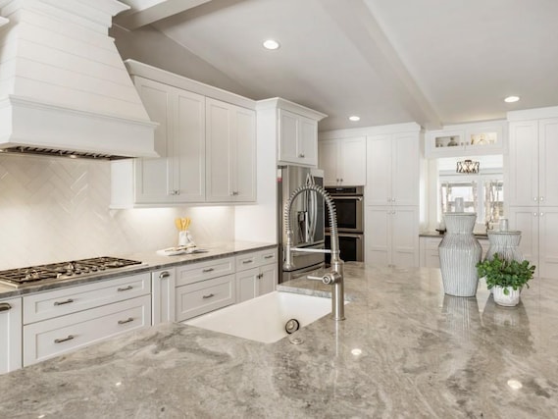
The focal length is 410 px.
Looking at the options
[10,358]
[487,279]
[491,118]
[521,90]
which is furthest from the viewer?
[491,118]

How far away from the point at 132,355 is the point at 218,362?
0.24m

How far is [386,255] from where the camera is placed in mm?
5577

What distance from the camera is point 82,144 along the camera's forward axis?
2435 mm

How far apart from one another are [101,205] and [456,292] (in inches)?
100.0

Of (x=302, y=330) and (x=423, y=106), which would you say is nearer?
(x=302, y=330)

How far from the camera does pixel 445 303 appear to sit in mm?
1698

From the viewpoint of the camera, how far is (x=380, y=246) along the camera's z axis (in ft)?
18.5

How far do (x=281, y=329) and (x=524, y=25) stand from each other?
2837mm

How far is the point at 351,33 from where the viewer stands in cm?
303

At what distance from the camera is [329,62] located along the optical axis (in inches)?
153

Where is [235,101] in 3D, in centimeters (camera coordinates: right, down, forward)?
(-42, -104, 401)

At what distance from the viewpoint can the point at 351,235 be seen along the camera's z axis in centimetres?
576

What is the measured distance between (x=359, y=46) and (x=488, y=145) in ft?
9.47

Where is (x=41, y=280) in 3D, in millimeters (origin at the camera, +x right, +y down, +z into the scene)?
(-1304, 388, 2241)

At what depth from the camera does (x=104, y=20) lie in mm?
2728

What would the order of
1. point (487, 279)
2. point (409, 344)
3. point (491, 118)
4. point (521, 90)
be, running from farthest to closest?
1. point (491, 118)
2. point (521, 90)
3. point (487, 279)
4. point (409, 344)

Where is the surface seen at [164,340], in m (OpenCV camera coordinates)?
(-0.34, 0.39, 1.24)

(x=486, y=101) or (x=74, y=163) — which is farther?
(x=486, y=101)

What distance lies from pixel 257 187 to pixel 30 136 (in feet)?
7.84

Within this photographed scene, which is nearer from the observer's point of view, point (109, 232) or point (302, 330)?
point (302, 330)

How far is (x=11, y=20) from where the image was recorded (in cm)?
237

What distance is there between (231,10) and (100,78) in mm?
1244
